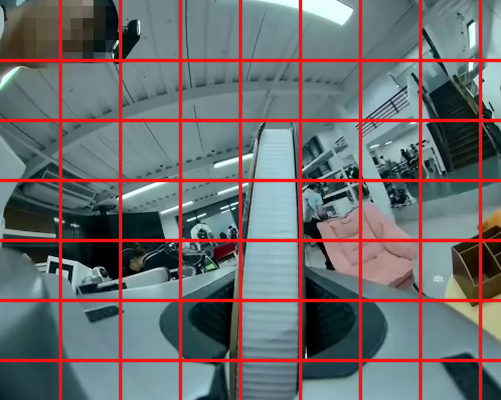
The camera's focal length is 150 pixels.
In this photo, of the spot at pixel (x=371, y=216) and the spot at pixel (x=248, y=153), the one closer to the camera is the spot at pixel (x=371, y=216).
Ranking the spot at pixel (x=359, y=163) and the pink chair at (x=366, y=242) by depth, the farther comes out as the spot at pixel (x=359, y=163).
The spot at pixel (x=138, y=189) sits 10 ft from the camera.
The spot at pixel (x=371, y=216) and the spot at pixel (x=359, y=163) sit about 6 ft from each other.
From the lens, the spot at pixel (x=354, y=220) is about 4 ft away.
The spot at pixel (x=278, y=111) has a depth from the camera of 9 ft.
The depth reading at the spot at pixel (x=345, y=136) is 8 ft.
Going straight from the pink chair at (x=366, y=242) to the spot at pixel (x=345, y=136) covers 8 ft.
